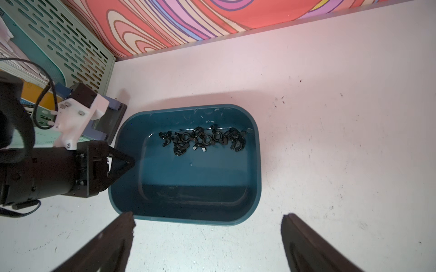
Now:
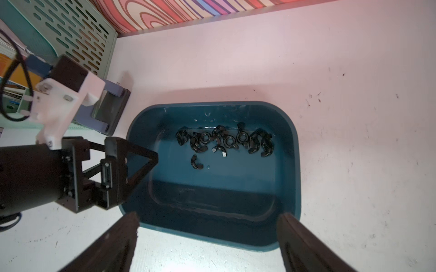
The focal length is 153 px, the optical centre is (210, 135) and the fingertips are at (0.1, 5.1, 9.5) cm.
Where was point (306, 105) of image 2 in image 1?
[273, 106]
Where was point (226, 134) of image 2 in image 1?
[203, 134]
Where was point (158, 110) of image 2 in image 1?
[144, 116]
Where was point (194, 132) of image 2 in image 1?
[176, 132]
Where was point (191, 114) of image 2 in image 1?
[173, 118]
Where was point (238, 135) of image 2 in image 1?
[213, 134]
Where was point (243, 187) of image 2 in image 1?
[220, 178]
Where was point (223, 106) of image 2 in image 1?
[199, 110]
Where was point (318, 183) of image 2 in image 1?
[286, 168]
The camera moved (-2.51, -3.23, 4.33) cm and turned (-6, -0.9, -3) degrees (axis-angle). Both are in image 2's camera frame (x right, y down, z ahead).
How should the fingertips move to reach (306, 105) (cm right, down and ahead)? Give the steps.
Same point in image 1: (273, 106)
Lens distortion: small
Without the rotation = (273, 106) rotated by (6, 0.9, 3) degrees = (279, 92)
Shift in x = 279 - 306 = -27 px
Pixels from centre = 279 - 210 = 69 px
Depth = (focal length × move right - pixels from centre × move ahead) / shift = (153 × (-2.51) - 69 × 4.33) / (-27) = (-384.03 - 298.77) / (-27) = -682.8 / (-27) = 25.3 cm
Right of the camera ≈ 16.0 cm
Down from the camera ≈ -4.8 cm
From the fingertips = (right, down, depth) - fingertips = (16.0, -4.8, 25.3) - (0.1, 5.1, 9.5) = (15.9, -9.9, 15.8) cm
Would closing now pinch that exact spot? no
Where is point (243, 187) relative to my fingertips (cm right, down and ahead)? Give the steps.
Same point in image 1: (220, 178)
Lens distortion: small
Without the rotation = (220, 178) rotated by (6, 0.9, 3) degrees = (220, 162)
Shift in y = 162 - 187 = -25 px
Pixels from centre = 162 - 135 = 27 px
Depth = (focal length × move down - pixels from centre × move ahead) / shift = (153 × (-3.23) - 27 × 4.33) / (-25) = (-494.19 - 116.91) / (-25) = -611.1 / (-25) = 24.4 cm
Right of the camera ≈ 5.2 cm
Down from the camera ≈ 7.7 cm
From the fingertips = (right, down, depth) - fingertips = (5.2, 7.7, 24.4) - (0.1, 5.1, 9.5) = (5.1, 2.6, 14.9) cm
Would closing now pinch that exact spot? no
